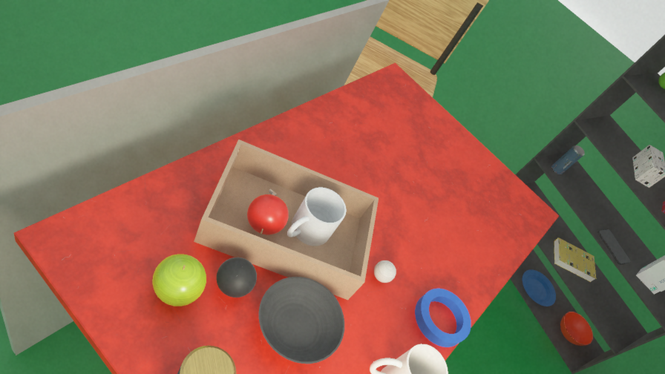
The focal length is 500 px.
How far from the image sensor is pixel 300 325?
2.852ft

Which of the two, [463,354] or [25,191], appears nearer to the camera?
[25,191]

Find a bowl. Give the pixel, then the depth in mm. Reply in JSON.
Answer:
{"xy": [301, 320], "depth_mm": 876}

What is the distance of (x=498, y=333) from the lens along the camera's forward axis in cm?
209.5

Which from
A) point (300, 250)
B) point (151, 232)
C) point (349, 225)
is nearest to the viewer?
point (151, 232)

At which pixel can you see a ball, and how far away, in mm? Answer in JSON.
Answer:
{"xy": [236, 277], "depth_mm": 812}

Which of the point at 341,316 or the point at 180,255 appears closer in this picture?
the point at 180,255

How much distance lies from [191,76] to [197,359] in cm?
57.7

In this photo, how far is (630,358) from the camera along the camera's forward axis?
2.30 m

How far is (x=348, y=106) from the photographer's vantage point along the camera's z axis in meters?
1.27

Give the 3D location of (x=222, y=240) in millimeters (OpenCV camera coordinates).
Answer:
(-190, 92, 870)

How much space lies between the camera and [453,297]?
1.01 meters

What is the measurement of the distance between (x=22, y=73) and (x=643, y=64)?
2301 mm

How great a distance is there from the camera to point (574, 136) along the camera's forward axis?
2.08 m

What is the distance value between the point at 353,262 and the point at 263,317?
0.724 ft

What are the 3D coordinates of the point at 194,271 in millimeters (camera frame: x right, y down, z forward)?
(-214, 130, 780)

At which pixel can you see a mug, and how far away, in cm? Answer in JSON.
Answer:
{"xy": [418, 362], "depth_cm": 86.1}

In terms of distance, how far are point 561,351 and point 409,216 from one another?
145.8cm

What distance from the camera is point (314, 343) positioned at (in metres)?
0.86

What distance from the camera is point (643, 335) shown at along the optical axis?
6.757ft
